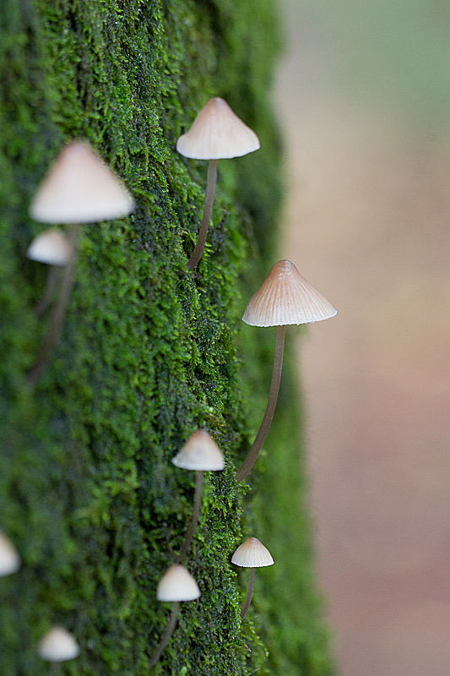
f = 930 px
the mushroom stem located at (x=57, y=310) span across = 0.2 cm
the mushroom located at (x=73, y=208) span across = 1.6 cm
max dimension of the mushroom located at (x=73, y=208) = 4.0 cm
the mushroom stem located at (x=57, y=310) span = 2.8 cm
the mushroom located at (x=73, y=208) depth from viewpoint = 15.0 cm
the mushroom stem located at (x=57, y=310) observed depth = 15.7 cm
